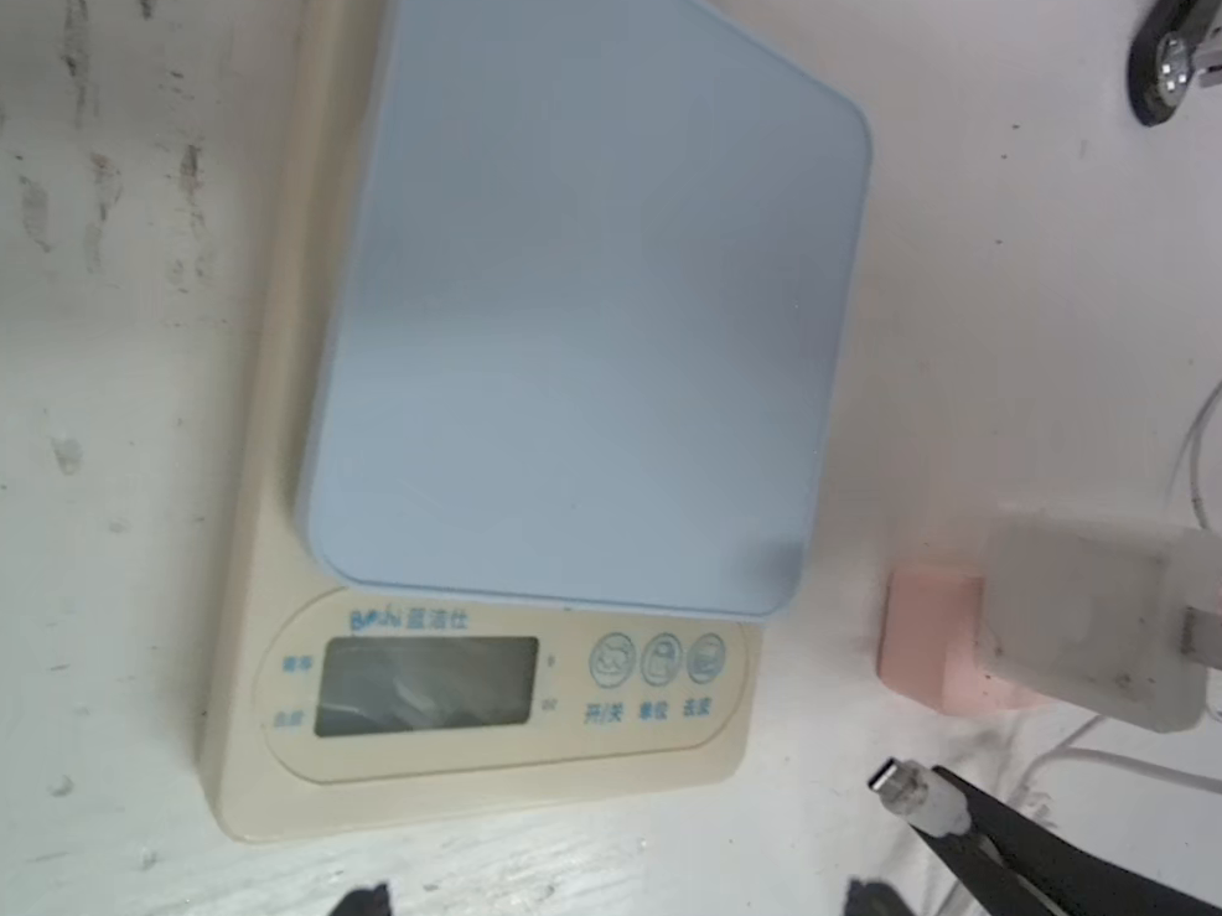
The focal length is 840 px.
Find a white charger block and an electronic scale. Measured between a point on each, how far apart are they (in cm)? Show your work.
White charger block: pixel (1099, 583), depth ≈ 24.2 cm
Electronic scale: pixel (405, 697), depth ≈ 17.1 cm
Difference in the image plane ≈ 18.3 cm
Depth difference = 24.2 - 17.1 = 7.1 cm
Straight-line distance = √(difference in the image plane² + depth difference²) = √(18.3² + 7.1²) = 19.6 cm
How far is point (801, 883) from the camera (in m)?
0.278
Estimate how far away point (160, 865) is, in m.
0.165
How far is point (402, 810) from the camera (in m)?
0.173
